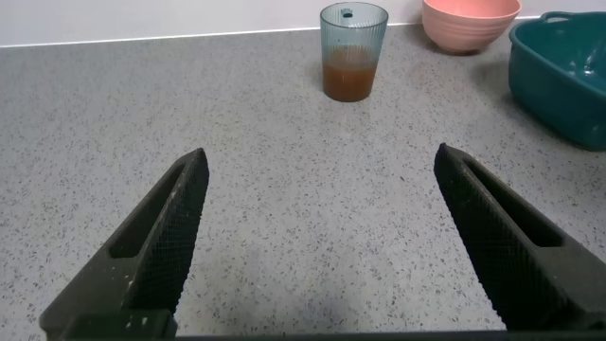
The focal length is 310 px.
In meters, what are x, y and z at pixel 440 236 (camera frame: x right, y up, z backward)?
(0.134, -0.062, -0.283)

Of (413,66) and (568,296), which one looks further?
(413,66)

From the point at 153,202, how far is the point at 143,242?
1.4 cm

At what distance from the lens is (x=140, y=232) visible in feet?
0.27

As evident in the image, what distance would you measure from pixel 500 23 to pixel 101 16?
695 millimetres

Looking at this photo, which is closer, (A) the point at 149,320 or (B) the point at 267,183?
(A) the point at 149,320

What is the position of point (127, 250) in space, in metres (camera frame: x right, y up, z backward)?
(-0.044, -0.021, -0.078)

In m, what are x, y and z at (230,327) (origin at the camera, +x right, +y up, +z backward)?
(-0.051, -0.122, -0.235)

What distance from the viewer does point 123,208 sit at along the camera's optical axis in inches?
12.52

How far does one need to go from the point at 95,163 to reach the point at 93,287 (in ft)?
1.18

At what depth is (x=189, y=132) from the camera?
401 mm

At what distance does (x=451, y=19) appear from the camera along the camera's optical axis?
1.510 ft

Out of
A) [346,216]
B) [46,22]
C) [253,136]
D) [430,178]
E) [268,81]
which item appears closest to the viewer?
[346,216]

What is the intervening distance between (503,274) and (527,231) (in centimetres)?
1.4

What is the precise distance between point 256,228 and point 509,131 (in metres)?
0.34

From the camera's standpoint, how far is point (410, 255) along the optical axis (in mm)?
272

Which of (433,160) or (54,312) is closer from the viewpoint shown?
(54,312)

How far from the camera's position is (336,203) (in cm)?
31.4

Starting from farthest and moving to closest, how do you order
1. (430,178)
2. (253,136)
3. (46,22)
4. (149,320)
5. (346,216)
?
(46,22)
(253,136)
(430,178)
(346,216)
(149,320)

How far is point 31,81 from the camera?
507 mm

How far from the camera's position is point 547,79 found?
0.34 meters

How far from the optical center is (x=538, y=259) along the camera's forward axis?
7.2cm

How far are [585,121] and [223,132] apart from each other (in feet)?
1.36
